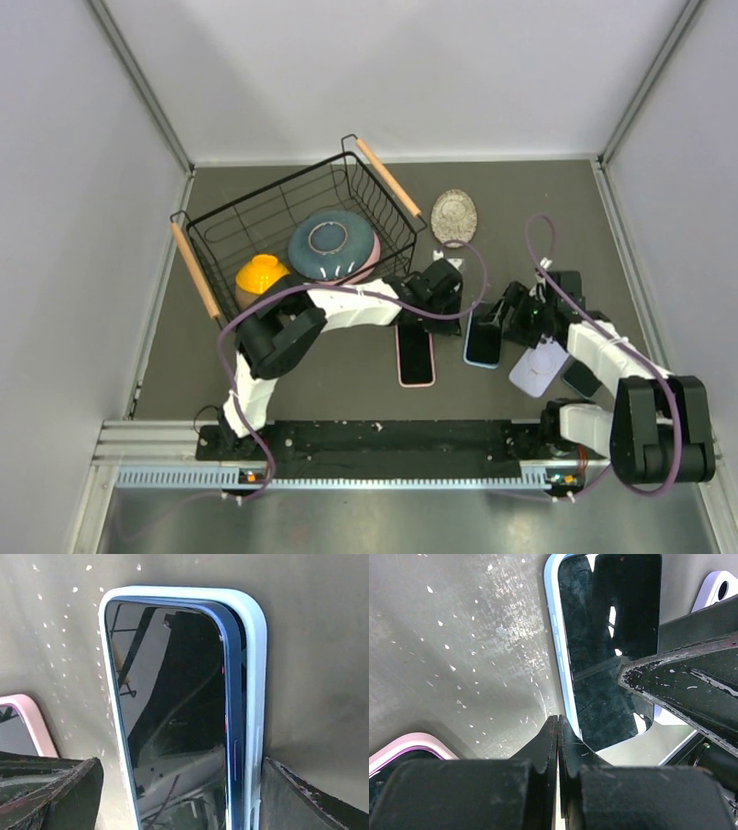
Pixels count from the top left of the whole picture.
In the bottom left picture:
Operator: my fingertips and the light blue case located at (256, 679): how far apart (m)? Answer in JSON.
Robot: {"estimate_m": 0.050}
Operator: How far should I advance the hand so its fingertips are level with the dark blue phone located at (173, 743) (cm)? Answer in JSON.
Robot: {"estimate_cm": 0.9}
